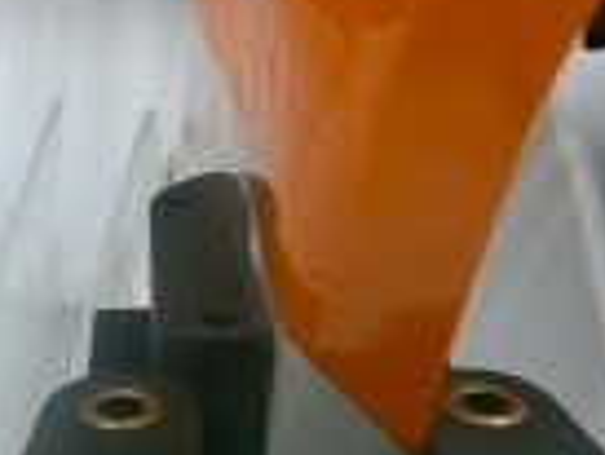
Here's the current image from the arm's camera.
what is distance of pixel (x=593, y=342) to the camera
Use cm. A rough figure will do. Format: JSON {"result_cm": 13}
Which object has the greater depth, pixel (x=289, y=417) or pixel (x=576, y=178)? Format: JSON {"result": "pixel (x=576, y=178)"}
In this picture, how far from the camera is pixel (x=196, y=377), in cm? A rough figure will do. Format: JSON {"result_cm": 8}
From pixel (x=452, y=430), how far is pixel (x=2, y=183), in cm? A rough figure will do. Format: JSON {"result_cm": 16}
